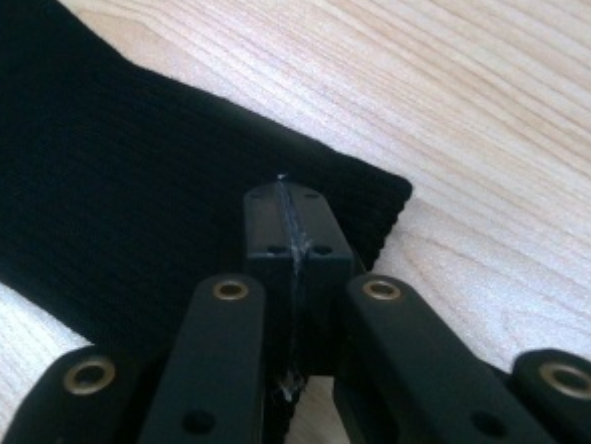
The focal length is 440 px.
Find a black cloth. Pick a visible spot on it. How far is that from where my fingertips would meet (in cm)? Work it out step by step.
Where the fingertips would meet: at (271, 228), depth ≈ 11.2 cm
Black cloth: at (41, 165), depth ≈ 12.8 cm
Ahead = object depth − fingertip depth = 12.8 − 11.2 = 1.6 cm
Right of the fingertips ≈ -6.6 cm
Down from the fingertips ≈ -1.7 cm
Distance = √(ahead² + right² + down²) = √(1.6² + (-6.6)² + (-1.7)²) = 7.0 cm
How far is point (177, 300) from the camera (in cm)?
9.0
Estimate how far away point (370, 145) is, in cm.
12.5
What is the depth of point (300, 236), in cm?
8.4
